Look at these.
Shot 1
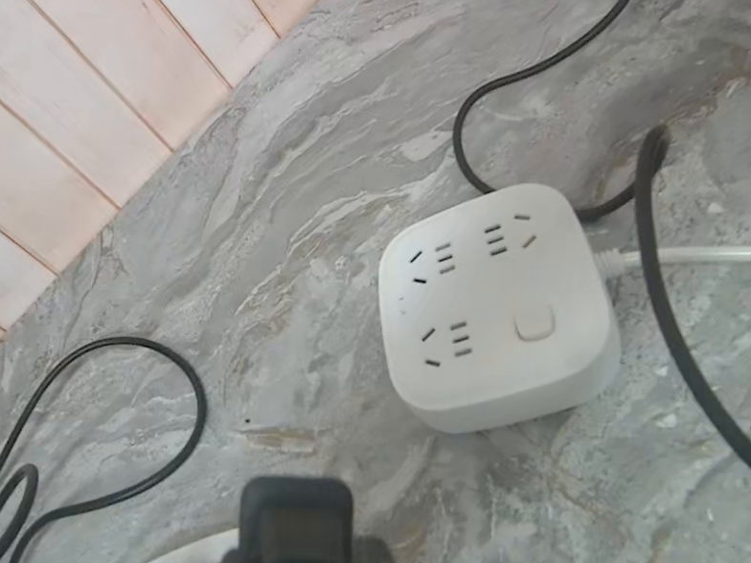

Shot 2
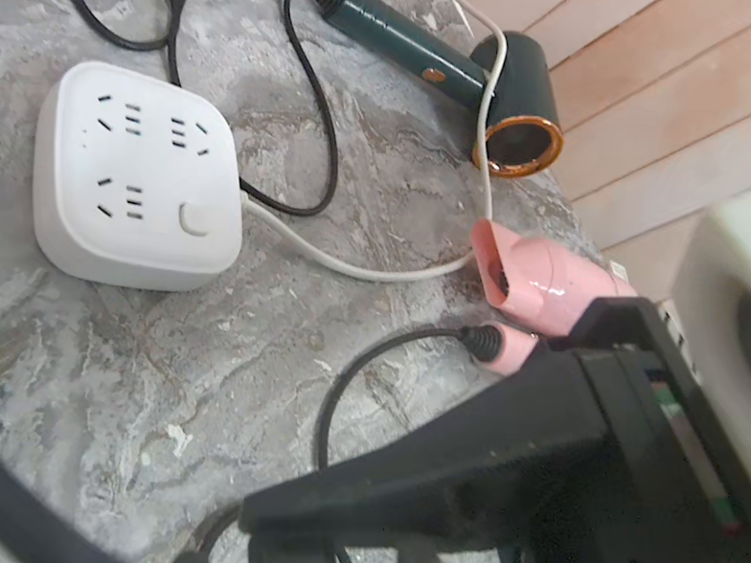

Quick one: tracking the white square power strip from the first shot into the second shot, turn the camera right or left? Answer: left
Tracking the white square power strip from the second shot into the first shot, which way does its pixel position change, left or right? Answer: right
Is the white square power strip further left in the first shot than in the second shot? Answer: no
